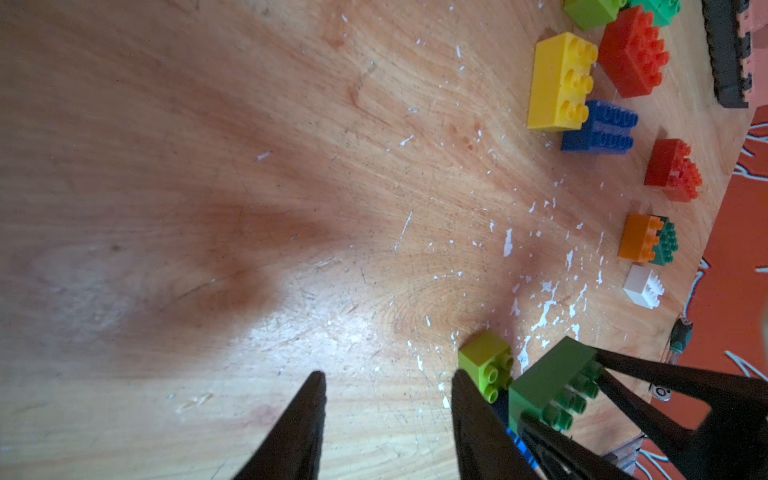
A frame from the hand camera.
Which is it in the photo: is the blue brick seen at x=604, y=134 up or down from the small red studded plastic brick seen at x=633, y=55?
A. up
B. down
B

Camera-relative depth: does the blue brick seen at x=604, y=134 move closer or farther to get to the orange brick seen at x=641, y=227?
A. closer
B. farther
B

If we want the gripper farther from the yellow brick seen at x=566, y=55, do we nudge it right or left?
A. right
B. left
B

